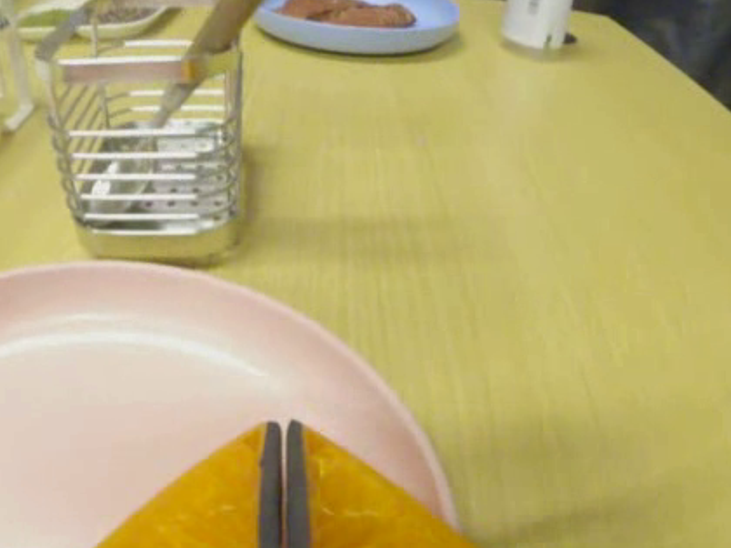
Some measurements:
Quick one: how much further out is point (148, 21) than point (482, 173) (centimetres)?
12.0
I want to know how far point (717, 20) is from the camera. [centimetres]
63.4
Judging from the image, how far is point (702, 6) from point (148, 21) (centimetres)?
73.4
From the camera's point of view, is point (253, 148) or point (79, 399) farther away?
point (253, 148)
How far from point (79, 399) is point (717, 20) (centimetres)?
89.8
